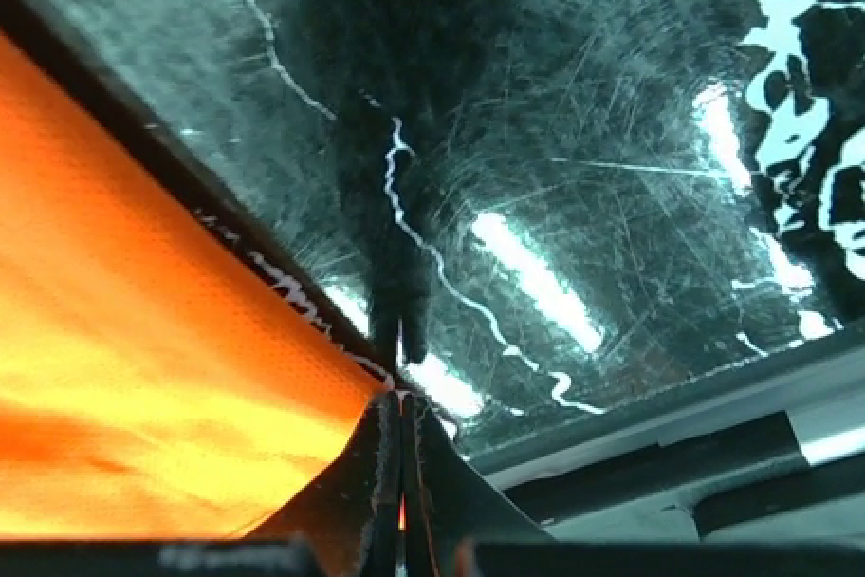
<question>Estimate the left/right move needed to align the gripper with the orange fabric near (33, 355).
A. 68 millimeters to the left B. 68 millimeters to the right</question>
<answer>A</answer>
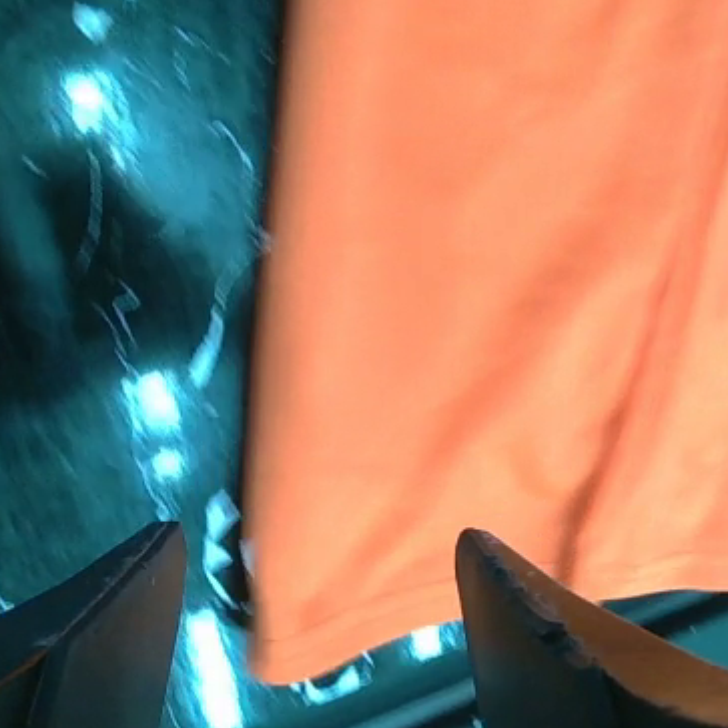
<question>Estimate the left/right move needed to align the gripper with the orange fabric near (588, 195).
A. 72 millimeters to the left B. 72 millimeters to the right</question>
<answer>B</answer>
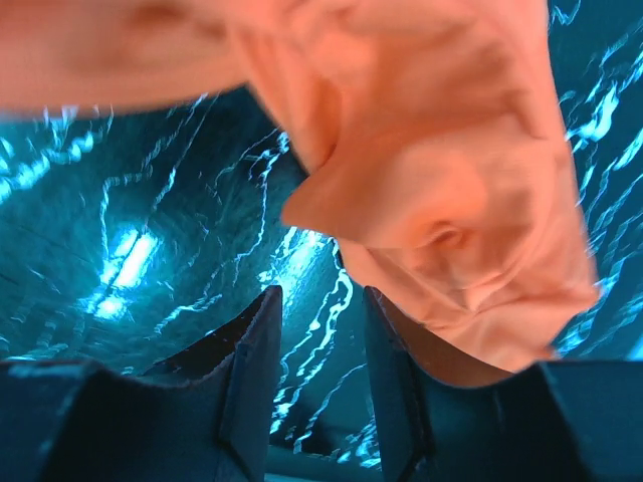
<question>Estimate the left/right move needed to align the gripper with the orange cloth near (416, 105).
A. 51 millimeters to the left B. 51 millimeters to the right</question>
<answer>B</answer>
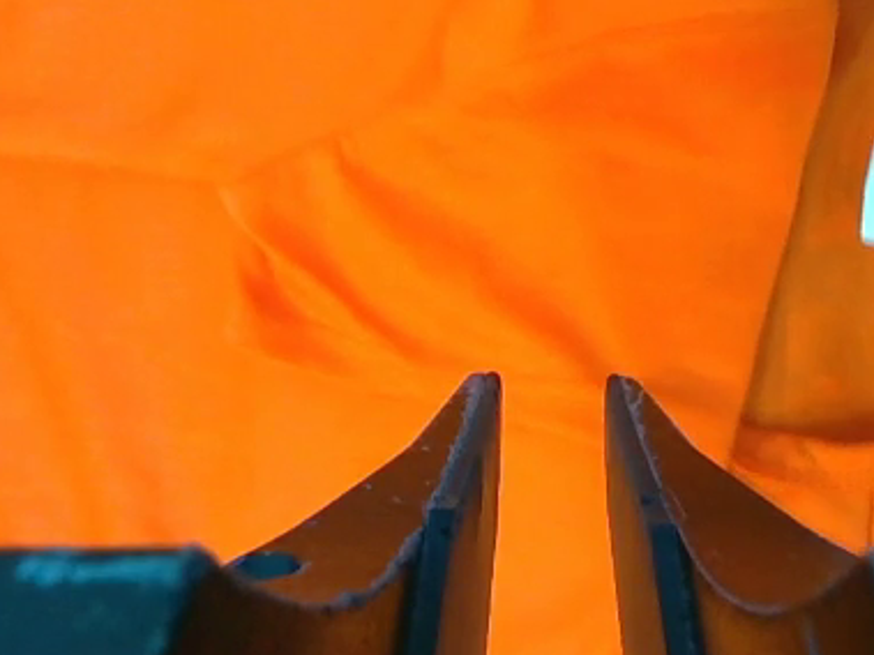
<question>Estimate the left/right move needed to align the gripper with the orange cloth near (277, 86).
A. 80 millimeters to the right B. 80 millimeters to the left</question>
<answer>B</answer>
